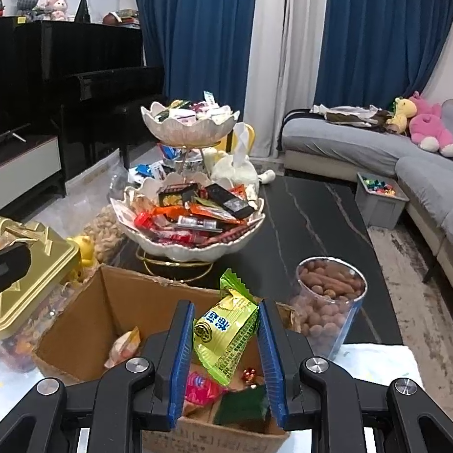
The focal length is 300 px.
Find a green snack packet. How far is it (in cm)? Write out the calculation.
Pixel: (222, 332)
Edge pixels: (203, 315), (249, 339)
Span in the image = sqrt((249 - 203)**2 + (339 - 315)**2) = 52 px
True span ~ 2.0 cm
Depth = focal length * true span / span in the image = 300 * 2.0 / 52 = 11.5 cm
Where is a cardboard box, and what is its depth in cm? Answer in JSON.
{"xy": [119, 299], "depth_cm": 35.2}
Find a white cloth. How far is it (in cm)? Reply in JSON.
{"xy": [290, 5], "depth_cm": 194.4}
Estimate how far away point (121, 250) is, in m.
0.61
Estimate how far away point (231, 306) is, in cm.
11.5
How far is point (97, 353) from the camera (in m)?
0.34
